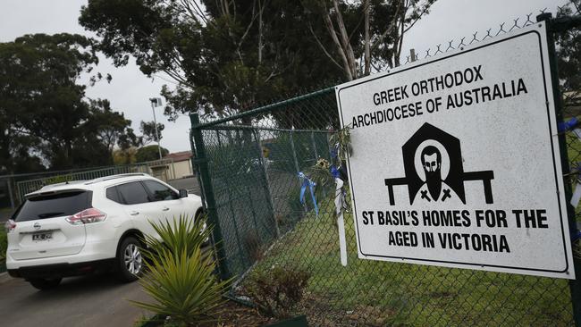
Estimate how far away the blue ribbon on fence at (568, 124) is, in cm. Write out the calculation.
Endpoints: (558, 127), (580, 122)
True size: about 12.0 cm
Size in the image = sqrt((580 - 558)^2 + (127 - 122)^2) = 23 px
Focal length: about 450 px
Depth = focal length * true size / size in the image = 450 * 12.0 / 23 = 234.8 cm
